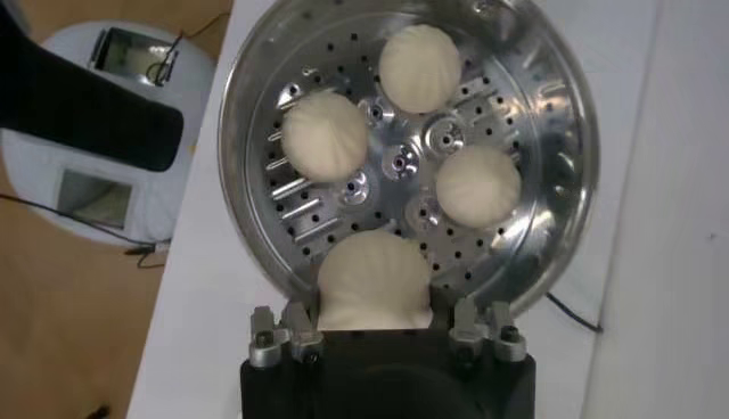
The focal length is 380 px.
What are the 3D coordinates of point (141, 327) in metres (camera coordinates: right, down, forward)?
(-0.706, 0.348, 1.167)

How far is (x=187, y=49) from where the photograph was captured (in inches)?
39.60

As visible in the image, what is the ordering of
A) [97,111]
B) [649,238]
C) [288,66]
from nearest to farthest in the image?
1. [288,66]
2. [649,238]
3. [97,111]

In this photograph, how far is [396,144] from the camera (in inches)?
14.03

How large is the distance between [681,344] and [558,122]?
436mm

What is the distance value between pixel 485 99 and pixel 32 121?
77.9 cm

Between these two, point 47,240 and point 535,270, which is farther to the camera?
point 47,240

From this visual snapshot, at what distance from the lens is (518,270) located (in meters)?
0.324

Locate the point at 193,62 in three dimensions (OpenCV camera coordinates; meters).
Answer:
(-0.465, -0.412, 0.996)

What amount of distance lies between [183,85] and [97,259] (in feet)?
2.047

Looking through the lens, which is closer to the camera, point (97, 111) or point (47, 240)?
point (97, 111)

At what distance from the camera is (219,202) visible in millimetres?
485

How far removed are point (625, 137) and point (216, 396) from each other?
0.672m

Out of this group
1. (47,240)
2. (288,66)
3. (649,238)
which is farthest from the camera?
(47,240)

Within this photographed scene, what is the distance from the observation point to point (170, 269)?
475 millimetres

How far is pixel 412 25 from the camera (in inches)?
13.91

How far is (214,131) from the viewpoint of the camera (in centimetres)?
48.8

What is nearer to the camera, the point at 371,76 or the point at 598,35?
the point at 371,76

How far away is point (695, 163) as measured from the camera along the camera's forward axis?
1.795 feet

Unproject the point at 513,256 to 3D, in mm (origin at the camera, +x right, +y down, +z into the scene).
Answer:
(133, 37, 341)

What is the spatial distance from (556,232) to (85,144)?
0.914 meters

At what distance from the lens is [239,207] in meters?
0.282

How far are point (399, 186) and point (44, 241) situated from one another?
130.3 centimetres
